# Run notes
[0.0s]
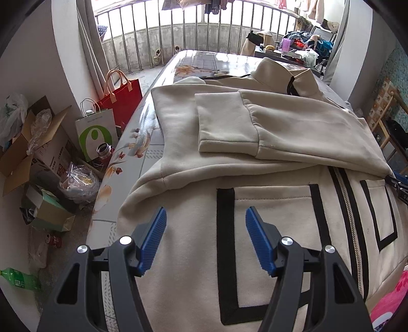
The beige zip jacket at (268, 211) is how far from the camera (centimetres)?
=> Roughly 13.5 centimetres.
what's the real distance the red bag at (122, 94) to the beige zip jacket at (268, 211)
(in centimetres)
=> I'd say 104.0 centimetres.
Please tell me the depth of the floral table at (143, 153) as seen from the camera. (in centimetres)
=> Approximately 17.6 centimetres.
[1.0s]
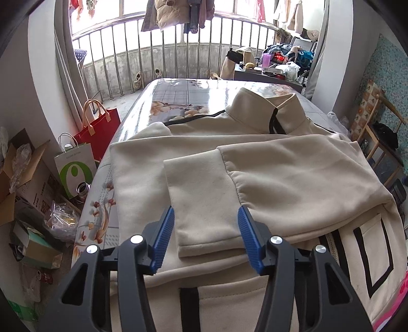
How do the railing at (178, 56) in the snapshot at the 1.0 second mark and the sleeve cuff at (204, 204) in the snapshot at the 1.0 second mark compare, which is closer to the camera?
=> Going with the sleeve cuff.
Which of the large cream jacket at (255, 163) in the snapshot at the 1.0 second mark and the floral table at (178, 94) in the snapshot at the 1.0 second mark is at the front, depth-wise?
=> The large cream jacket is nearer.
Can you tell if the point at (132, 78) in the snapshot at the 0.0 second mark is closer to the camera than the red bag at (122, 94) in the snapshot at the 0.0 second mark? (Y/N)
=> N
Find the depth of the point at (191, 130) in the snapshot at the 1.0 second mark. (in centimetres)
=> About 24.9 centimetres from the camera.
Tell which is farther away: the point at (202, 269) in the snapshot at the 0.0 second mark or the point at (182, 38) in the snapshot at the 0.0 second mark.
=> My answer is the point at (182, 38) in the snapshot at the 0.0 second mark.
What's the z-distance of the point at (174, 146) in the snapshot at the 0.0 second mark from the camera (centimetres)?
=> It's 15.5 centimetres away.
